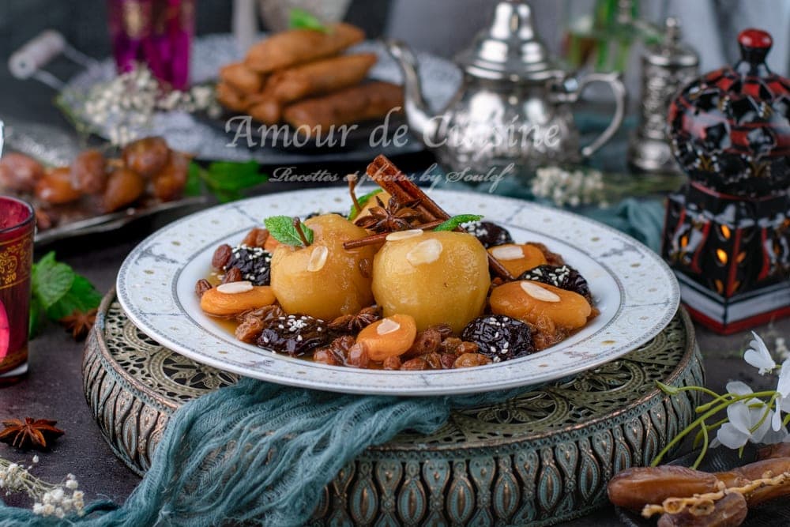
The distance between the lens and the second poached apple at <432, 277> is 71 cm.
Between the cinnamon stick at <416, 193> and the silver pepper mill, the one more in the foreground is the cinnamon stick.
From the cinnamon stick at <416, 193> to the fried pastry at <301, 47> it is 43 cm.
